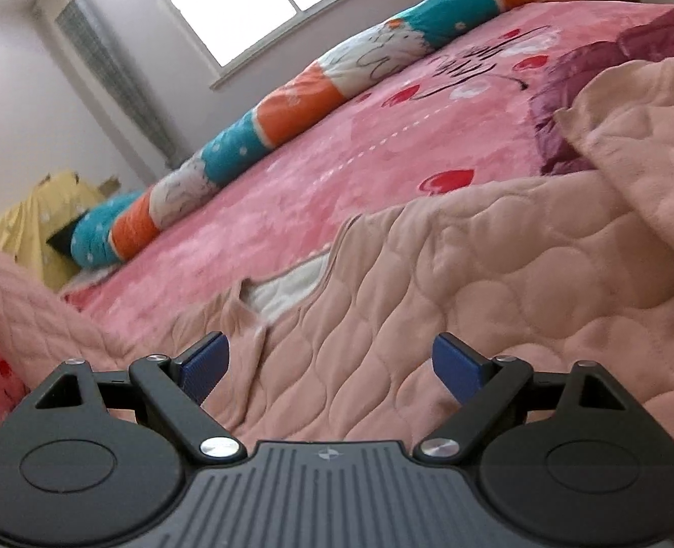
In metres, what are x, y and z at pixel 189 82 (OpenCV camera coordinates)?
(-0.947, -1.203, 2.028)

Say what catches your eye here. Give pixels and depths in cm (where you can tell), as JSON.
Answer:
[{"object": "peach quilted garment", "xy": [479, 281], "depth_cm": 17.4}, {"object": "pink bed", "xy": [343, 149], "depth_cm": 53.9}, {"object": "maroon quilt", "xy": [656, 43]}]

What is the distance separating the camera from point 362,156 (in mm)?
477

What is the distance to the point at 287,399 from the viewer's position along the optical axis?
0.209 meters

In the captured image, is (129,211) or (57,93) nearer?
(129,211)

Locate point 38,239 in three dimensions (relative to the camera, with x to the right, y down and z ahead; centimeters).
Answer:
(-129.0, -13.5, 123.3)

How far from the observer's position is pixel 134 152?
2128 mm

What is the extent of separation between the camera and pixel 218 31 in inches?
76.04

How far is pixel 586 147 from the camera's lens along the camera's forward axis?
0.453 ft

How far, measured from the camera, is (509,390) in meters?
0.075

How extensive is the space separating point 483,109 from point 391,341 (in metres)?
0.314

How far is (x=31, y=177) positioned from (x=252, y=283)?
191.5 centimetres

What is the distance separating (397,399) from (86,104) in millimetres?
2724

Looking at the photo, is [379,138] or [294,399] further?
[379,138]

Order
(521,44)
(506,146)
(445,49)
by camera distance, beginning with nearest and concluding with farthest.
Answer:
1. (506,146)
2. (521,44)
3. (445,49)

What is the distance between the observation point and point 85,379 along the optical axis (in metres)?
0.070

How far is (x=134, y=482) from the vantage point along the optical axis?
1.78 inches

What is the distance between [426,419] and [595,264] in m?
0.096
